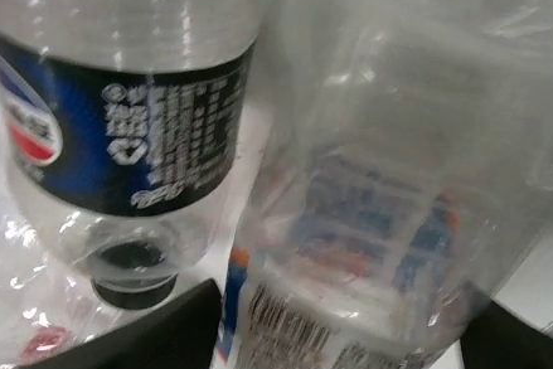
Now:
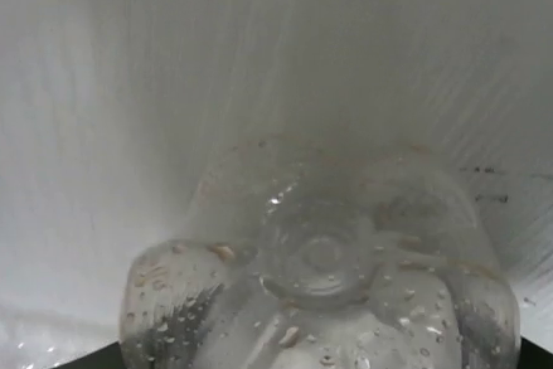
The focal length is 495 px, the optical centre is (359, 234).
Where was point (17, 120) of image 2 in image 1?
out of view
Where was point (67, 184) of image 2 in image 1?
out of view
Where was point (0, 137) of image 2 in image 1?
out of view
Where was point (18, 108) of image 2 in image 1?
out of view
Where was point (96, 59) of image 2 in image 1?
out of view
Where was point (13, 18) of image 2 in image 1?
out of view
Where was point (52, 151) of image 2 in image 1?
out of view
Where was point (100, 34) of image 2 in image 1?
out of view
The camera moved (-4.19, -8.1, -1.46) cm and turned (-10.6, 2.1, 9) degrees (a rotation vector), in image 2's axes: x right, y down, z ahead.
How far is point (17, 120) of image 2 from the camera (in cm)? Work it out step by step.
In image 1: out of view, so can't triangulate
Depth ≈ 10.4 cm
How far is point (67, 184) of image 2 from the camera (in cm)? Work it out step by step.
In image 1: out of view, so can't triangulate
Depth ≈ 12.1 cm
